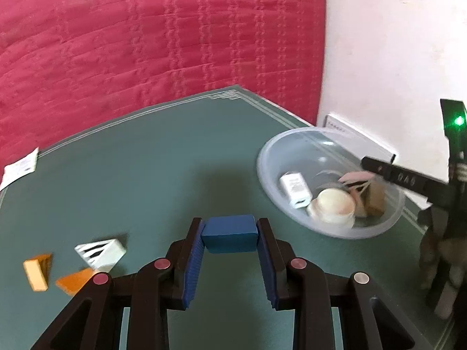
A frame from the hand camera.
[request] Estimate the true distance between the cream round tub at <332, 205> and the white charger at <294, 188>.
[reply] 5.4 cm
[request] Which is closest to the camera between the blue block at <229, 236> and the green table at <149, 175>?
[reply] the blue block
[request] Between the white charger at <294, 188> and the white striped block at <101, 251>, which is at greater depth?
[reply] the white charger
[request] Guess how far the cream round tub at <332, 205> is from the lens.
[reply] 23.0 cm
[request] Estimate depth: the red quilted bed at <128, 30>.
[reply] 41.8 cm
